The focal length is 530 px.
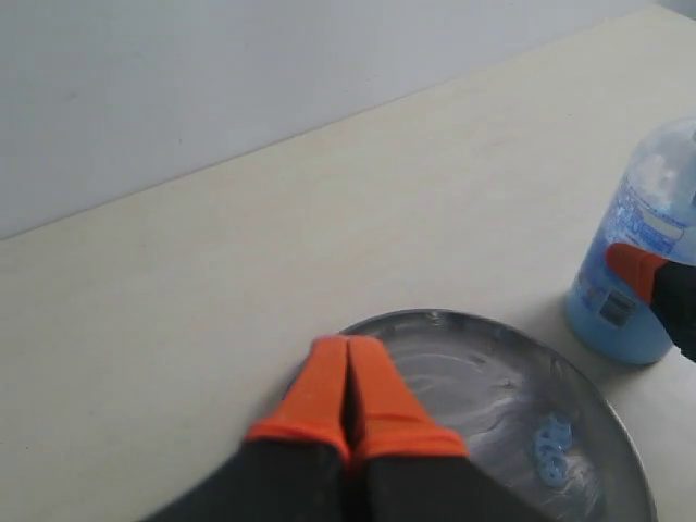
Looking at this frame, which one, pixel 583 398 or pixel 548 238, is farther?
pixel 548 238

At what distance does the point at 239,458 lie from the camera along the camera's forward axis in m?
0.07

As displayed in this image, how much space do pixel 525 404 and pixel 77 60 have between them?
18.14 inches

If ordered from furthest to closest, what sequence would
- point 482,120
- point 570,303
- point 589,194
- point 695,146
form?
point 482,120, point 589,194, point 570,303, point 695,146

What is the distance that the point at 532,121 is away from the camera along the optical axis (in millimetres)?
661

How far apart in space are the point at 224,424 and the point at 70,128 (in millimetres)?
305

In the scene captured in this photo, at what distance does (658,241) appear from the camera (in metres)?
0.34

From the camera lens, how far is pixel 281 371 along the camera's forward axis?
428mm

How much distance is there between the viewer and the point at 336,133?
65.4 cm

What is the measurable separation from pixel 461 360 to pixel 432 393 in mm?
39

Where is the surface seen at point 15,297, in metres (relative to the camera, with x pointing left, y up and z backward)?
(0.296, -0.054, -0.485)

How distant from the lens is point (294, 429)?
0.260 feet

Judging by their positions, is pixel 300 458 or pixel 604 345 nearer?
pixel 300 458

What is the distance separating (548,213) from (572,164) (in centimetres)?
9.2

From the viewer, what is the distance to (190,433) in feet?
1.30

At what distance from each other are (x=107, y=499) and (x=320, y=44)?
45.9cm

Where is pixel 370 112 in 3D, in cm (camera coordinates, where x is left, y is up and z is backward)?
(-3.1, 15.8, -68.2)

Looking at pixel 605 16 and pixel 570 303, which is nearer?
pixel 570 303

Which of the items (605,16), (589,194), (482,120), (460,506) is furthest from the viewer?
(605,16)

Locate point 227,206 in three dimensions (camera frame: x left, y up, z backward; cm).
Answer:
(12.5, 3.3, -56.4)

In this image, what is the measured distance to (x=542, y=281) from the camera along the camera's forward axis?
0.49 meters

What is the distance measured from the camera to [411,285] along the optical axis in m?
0.49

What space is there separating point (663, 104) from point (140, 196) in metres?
0.64
